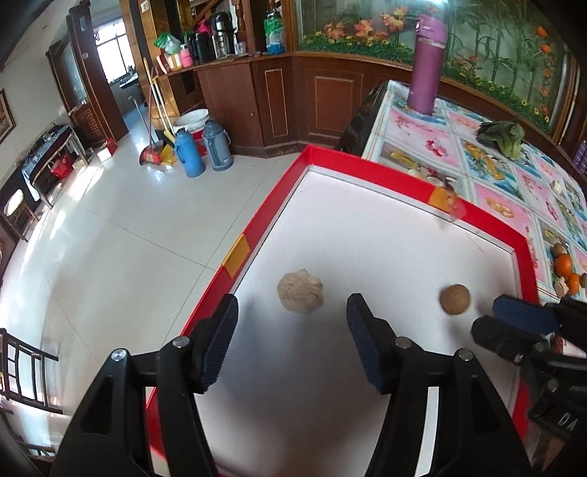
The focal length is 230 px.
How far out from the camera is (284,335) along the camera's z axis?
13.1 cm

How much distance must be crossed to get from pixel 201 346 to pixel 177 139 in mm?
1540

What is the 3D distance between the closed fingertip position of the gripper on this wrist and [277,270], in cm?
3.1

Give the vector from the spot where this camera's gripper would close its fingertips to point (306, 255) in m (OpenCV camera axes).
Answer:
(0.011, -0.025, 0.032)

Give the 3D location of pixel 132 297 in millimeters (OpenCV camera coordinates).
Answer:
(-840, 293, 959)

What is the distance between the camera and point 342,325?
133 millimetres

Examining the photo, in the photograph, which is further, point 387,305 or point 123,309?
point 123,309

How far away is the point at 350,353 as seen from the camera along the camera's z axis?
0.404 feet

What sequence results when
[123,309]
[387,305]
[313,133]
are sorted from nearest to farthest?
[387,305], [123,309], [313,133]

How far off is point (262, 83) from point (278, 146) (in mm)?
480

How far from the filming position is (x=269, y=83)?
1.09 metres

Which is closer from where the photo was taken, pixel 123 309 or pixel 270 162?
pixel 123 309

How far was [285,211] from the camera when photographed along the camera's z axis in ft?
0.61

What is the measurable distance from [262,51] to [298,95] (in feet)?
1.24

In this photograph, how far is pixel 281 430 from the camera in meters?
0.10

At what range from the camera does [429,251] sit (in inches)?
6.47

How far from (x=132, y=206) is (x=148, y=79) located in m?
1.04

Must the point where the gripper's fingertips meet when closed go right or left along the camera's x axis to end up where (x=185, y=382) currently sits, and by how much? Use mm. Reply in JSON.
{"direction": "left", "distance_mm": 34}

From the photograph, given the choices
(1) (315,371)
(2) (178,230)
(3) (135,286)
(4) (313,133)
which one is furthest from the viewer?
(4) (313,133)

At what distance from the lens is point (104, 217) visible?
1.34 metres

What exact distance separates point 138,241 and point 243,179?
2.603ft

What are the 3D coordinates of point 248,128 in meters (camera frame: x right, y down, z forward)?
(-0.283, -0.751, 1.352)

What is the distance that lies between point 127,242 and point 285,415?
4.929 feet

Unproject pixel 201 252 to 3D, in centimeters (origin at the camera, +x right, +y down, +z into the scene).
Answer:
(-46.4, 5.6, 110.7)

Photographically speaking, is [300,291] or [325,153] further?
[325,153]

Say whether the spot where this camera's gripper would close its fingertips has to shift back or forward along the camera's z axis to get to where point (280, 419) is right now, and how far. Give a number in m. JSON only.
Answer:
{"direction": "back", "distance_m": 0.029}

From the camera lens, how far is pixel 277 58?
0.97m
